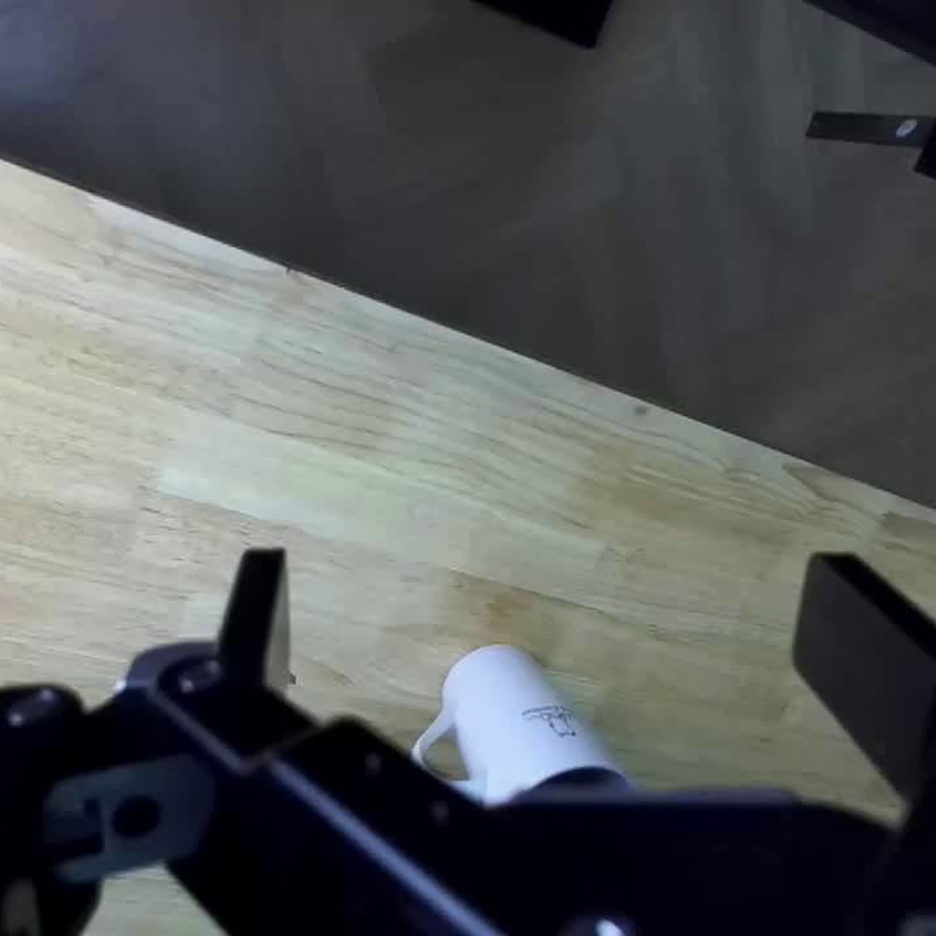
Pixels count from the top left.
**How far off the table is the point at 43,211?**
0.000 m

